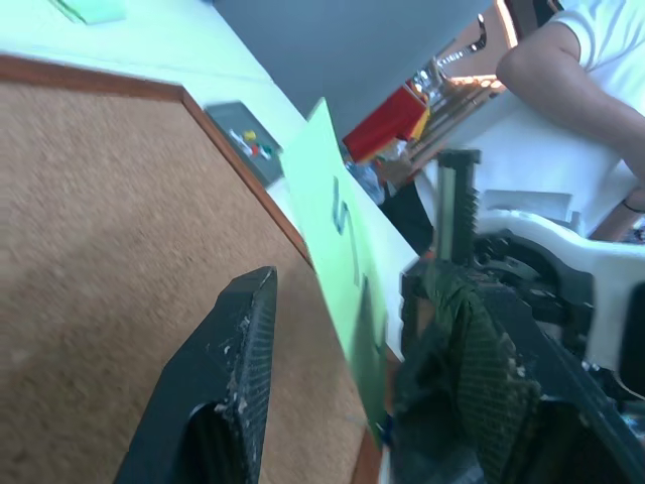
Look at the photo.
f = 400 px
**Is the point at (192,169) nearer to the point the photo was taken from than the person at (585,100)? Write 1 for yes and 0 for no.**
1

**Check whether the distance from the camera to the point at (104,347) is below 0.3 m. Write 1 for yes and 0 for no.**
1

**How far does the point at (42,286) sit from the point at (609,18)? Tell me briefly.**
I get 0.809 m.

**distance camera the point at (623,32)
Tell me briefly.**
Somewhere near 0.618 m.

